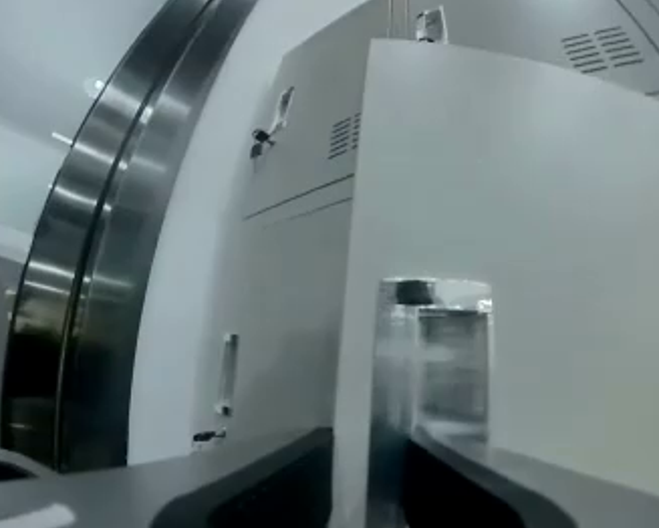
By my estimate, the point at (x=196, y=361) is 44 centimetres from the camera.
The real-world distance between the point at (x=230, y=160) and the point at (x=196, y=361) is approximately 35 centimetres.
The z-distance from the camera to the point at (x=230, y=160) is 55 centimetres.
Along the camera's viewing axis, the point at (x=240, y=162) is 56 centimetres out.
